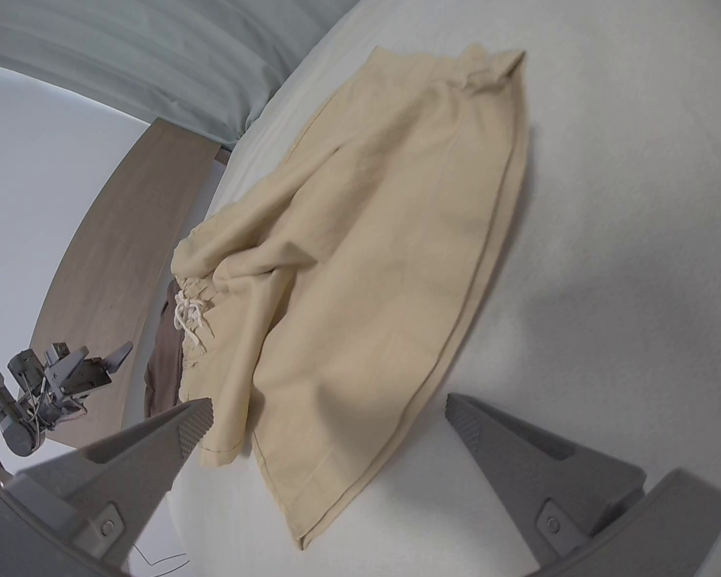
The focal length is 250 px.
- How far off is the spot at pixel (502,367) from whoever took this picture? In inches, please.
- 2.9 inches
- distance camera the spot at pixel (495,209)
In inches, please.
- 3.4 inches
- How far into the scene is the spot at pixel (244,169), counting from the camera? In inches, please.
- 22.9 inches
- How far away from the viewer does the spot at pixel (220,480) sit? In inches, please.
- 7.3 inches
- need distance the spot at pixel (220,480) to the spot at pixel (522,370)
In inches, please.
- 10.5 inches
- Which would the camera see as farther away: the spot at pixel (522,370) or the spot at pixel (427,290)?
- the spot at pixel (427,290)
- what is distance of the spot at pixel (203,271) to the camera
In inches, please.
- 10.0 inches
